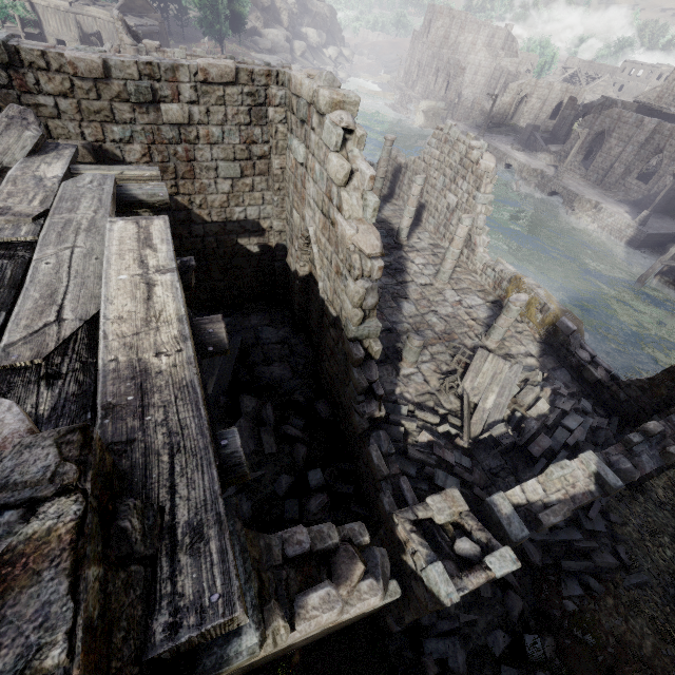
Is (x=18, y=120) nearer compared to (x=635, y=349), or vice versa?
(x=18, y=120)

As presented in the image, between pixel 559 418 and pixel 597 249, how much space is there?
1060 inches

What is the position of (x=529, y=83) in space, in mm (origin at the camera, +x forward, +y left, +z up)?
(52219, -29781, 39246)

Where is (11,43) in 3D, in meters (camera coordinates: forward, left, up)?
(6.26, 6.05, 5.45)

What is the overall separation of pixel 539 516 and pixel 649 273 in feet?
89.3

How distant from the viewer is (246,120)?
8.52m

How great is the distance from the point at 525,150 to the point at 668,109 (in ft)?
66.2

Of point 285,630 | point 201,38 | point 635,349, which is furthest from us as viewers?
point 201,38

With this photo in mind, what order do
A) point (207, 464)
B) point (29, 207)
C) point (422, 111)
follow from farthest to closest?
point (422, 111), point (29, 207), point (207, 464)

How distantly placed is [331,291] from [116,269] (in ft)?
16.0

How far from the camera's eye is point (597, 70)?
261 ft

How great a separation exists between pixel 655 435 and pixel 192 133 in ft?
42.2

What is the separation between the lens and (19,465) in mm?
1386

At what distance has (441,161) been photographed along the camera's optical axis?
1739 centimetres

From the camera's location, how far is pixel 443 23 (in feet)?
200

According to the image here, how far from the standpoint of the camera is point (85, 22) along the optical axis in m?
36.2

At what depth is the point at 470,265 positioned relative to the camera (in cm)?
1670

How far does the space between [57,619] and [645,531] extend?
46.4 feet

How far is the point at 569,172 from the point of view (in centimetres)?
3881

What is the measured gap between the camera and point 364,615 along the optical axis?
5637 millimetres

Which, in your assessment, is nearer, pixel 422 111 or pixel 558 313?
pixel 558 313

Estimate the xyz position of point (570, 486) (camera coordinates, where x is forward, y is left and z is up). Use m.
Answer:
(6.86, -4.72, -3.03)

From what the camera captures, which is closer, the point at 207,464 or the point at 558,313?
the point at 207,464
